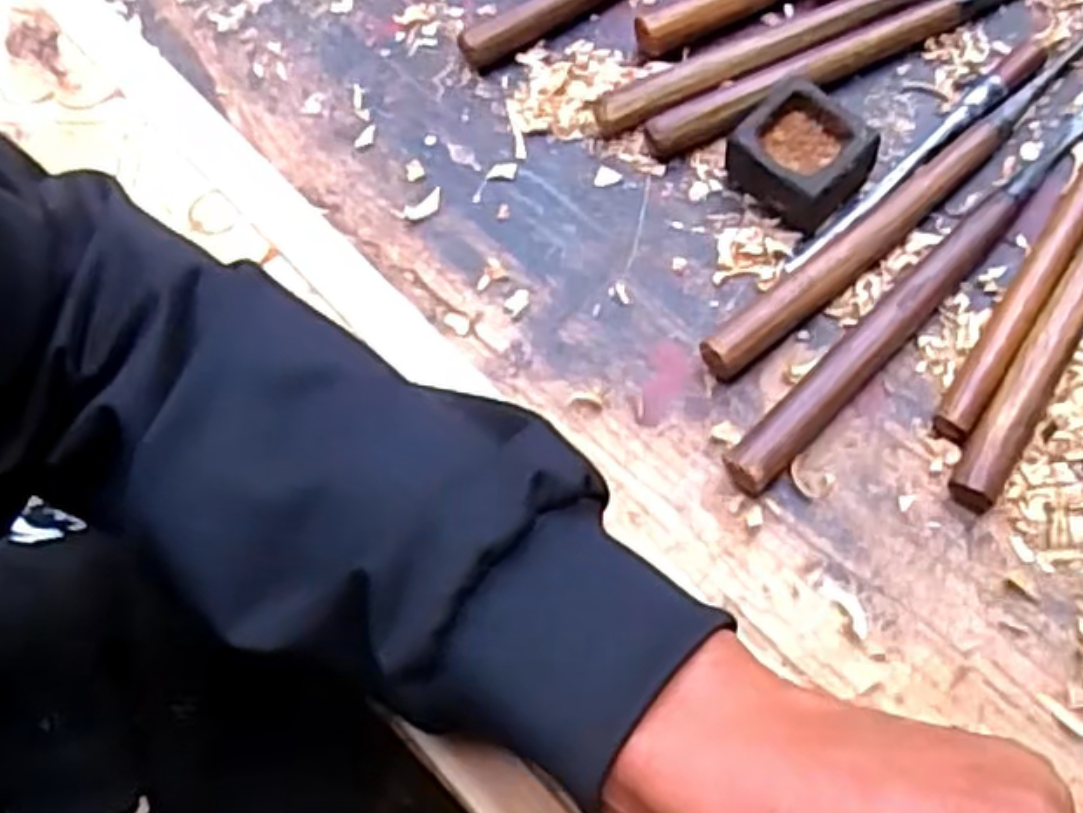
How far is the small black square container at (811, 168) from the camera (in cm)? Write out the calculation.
Endpoints: (746, 117), (852, 197)
True size ≈ 5.5 cm
Size in pixels = √((852 − 746)² + (197 − 117)²) = 133 px
Focal length ≈ 1100 px
Distance from the camera = focal length × true size / size in pixels = 1100 × 5.5 / 133 = 45.5 cm
